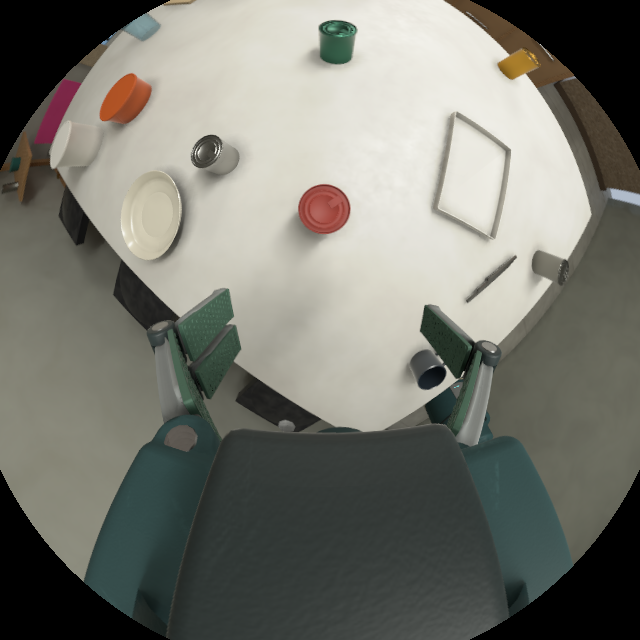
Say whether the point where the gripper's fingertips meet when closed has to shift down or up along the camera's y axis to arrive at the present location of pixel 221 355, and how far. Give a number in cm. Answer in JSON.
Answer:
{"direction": "down", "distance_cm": 2.8}

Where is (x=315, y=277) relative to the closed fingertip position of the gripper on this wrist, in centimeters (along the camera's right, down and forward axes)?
(-1.9, -10.7, 35.7)

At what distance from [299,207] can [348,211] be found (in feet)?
0.282

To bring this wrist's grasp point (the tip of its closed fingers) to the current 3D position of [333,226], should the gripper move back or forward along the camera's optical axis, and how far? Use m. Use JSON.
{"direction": "forward", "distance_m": 0.176}

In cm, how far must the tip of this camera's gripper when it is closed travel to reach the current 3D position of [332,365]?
50.2

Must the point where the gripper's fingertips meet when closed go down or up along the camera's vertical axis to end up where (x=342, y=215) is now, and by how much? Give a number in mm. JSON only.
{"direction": "up", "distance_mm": 183}

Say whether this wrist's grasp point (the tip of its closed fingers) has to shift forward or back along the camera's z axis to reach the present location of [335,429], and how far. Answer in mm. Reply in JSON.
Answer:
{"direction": "back", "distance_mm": 149}

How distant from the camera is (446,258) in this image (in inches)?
19.50

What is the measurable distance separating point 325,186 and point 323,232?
0.085 metres

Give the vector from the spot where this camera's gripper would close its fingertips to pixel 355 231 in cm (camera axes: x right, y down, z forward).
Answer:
(7.8, -21.3, 30.3)

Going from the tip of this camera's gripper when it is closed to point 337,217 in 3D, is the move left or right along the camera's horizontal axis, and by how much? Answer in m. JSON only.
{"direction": "right", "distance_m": 0.023}

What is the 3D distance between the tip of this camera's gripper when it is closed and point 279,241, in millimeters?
386

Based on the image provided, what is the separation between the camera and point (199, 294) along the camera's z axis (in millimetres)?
556

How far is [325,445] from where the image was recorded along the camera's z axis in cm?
2.2

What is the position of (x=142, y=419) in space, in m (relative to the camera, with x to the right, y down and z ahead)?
(-0.756, 0.424, 0.612)

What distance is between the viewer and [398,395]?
0.718 metres

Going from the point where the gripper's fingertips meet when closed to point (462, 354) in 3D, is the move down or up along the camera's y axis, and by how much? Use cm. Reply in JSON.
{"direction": "down", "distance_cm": 2.2}

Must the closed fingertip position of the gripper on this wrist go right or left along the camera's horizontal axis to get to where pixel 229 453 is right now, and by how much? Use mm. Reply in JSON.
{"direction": "left", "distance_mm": 18}

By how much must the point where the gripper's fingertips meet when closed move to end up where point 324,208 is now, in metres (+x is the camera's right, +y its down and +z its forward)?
(0.000, -0.194, 0.162)
